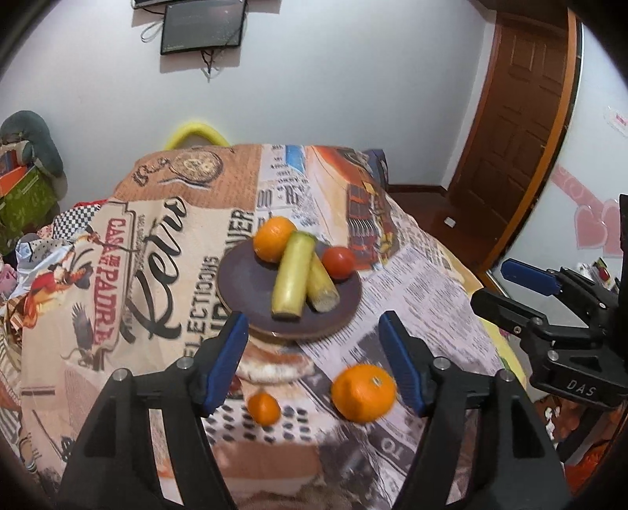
Q: If y coordinates were measured upward from the bottom edge of the photo, which of the small mandarin at [264, 409] or the tomato at [338, 262] would have the smaller y?
A: the small mandarin
Q: A rope from the camera is just long enough to reach the tomato at [338, 262]. Would it reach the small mandarin at [264, 409] too?
A: yes
Q: If you rotated this photo by 180 degrees, would the tomato at [338, 262] be the lower of the two, compared with the small mandarin at [264, 409]?
A: yes
